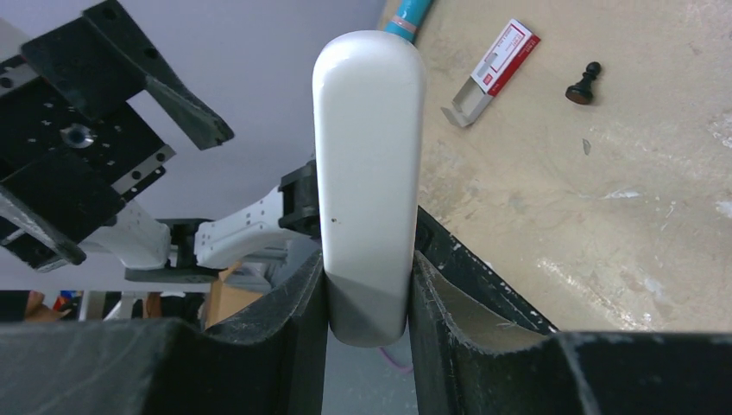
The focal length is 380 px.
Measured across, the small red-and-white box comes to 3.9 cm.
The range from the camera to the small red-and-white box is 36.9 cm.
